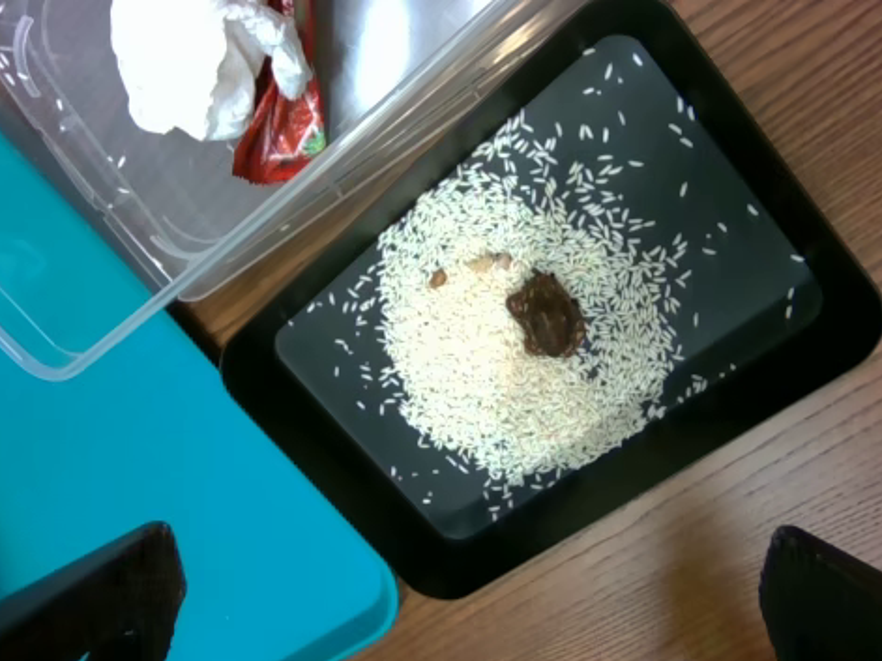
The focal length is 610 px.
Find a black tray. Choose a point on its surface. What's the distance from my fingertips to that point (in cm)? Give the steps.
Where the fingertips would meet: pixel (467, 558), depth ≈ 9.5 cm
Black tray: pixel (779, 352), depth ≈ 29.7 cm
Ahead = object depth − fingertip depth = 29.7 − 9.5 = 20.2 cm
Right of the fingertips ≈ 15.3 cm
Down from the fingertips ≈ -2.6 cm
Distance = √(ahead² + right² + down²) = √(20.2² + 15.3² + (-2.6)²) = 25.5 cm
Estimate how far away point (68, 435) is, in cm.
39.7
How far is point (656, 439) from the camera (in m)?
0.320
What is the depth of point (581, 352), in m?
0.317
